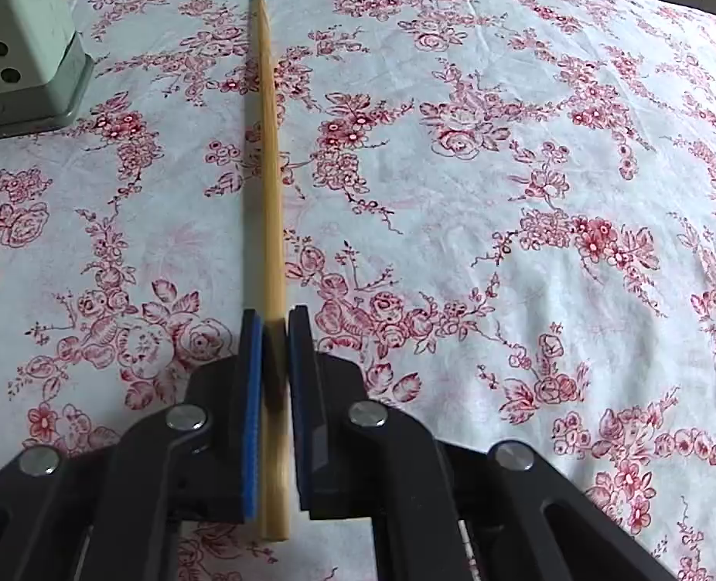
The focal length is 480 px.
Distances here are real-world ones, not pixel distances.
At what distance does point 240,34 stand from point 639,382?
0.765ft

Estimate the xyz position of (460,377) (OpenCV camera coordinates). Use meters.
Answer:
(0.029, 0.025, 0.130)

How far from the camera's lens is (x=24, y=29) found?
0.412 ft

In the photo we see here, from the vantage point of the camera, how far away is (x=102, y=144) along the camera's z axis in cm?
16.3

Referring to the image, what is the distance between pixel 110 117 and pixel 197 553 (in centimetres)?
17.1

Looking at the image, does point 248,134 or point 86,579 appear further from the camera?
point 248,134

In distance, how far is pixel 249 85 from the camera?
189 millimetres

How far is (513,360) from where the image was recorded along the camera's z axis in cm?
13.5

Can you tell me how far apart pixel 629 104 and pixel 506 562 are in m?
0.233

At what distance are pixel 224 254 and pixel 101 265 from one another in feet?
0.135

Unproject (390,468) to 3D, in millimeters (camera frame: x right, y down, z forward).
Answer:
(6, 29, 73)

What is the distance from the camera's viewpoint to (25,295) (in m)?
0.127

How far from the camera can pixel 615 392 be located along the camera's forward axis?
13.1 centimetres

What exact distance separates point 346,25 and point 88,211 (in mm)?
163

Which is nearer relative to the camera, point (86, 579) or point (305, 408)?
point (86, 579)

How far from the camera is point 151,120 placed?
173 mm

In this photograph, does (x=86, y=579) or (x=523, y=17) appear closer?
(x=86, y=579)

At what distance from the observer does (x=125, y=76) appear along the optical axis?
0.615 feet

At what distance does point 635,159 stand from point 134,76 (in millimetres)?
239

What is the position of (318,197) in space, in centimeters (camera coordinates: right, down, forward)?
(-1.3, -3.2, 15.9)

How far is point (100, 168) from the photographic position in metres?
0.157

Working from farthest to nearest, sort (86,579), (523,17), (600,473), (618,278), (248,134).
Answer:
(523,17)
(248,134)
(618,278)
(600,473)
(86,579)

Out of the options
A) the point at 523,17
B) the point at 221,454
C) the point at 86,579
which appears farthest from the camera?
the point at 523,17
